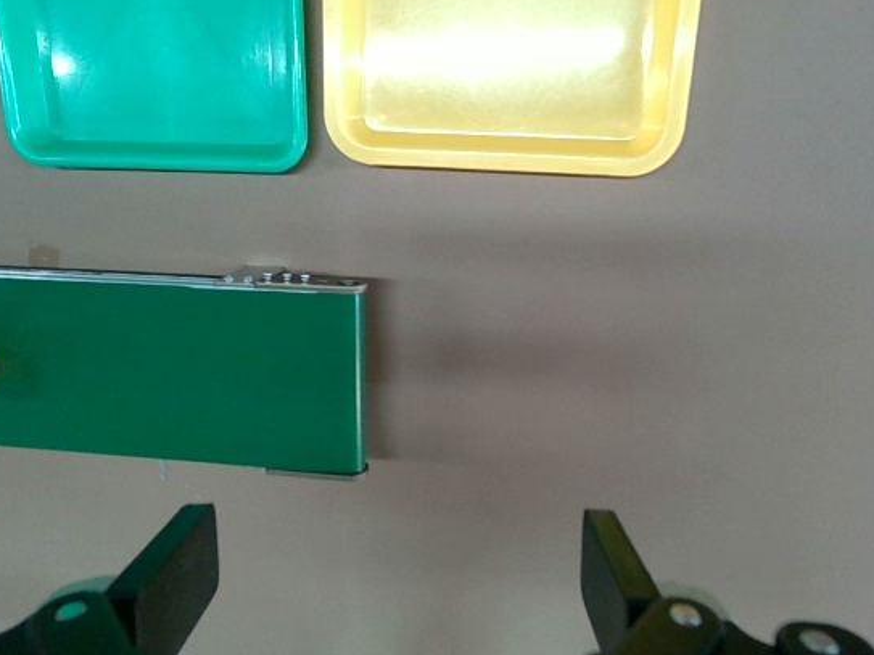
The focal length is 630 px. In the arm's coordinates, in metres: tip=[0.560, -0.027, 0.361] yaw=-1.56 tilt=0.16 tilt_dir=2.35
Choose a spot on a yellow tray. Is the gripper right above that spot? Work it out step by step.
Yellow tray: at (501, 37)
Going straight down, the gripper lands at: (478, 270)
Offset right in the image: about 0.018 m
Offset up in the image: about 0.181 m
Image right, in the arm's axes = (cos(yaw), sin(yaw)) = (cos(-1.56), sin(-1.56)) = (0.011, -1.000)
Image up, in the arm's axes = (-sin(yaw), cos(yaw)) = (1.000, 0.011)
Move = offset right * image right + offset up * image up = 0.018 * (0.011, -1.000) + 0.181 * (1.000, 0.011) = (0.181, -0.016) m
Goal = tip + move = (0.560, -0.027) + (0.181, -0.016) = (0.741, -0.043) m
Length of the move = sqrt(0.181^2 + (-0.016)^2) = 0.182 m
Lined up (within 0.02 m)? 0.182 >= 0.02, so no
